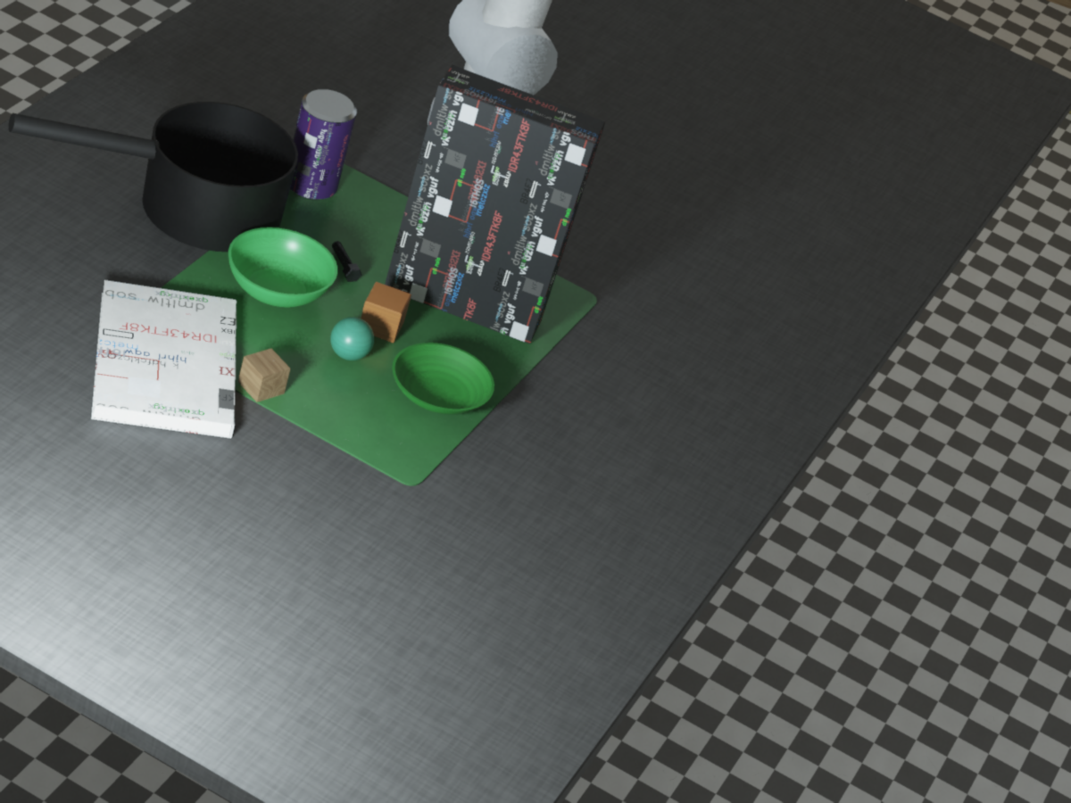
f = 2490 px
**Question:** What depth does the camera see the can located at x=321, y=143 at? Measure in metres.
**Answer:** 2.96 m

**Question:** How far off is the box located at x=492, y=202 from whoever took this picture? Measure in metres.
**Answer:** 2.81 m

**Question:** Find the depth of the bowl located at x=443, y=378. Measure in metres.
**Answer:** 2.81 m

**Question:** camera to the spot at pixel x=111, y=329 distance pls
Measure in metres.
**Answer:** 2.70 m

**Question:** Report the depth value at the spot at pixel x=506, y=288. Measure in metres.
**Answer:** 2.87 m

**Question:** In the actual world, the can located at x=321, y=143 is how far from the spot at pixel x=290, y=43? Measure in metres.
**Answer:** 0.37 m

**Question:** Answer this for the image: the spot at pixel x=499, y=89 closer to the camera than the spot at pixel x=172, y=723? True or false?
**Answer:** false

